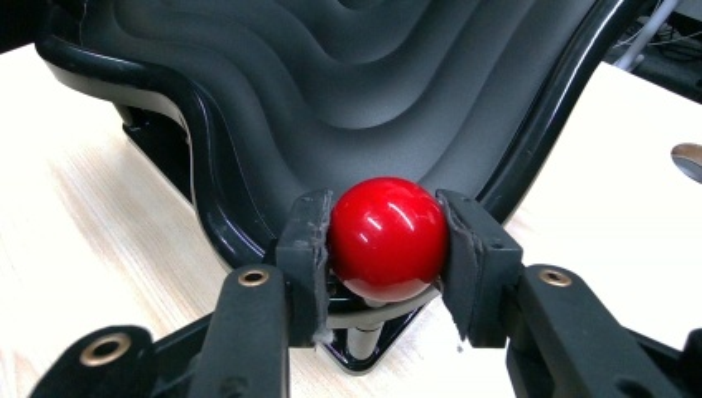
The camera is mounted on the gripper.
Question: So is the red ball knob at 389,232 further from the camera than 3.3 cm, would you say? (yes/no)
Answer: yes

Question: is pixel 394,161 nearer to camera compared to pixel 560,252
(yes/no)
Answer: yes

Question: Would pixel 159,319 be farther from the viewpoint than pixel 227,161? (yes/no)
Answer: yes

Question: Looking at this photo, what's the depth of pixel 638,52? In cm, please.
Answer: 134.5

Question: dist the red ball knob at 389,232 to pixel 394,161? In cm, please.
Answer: 8.0

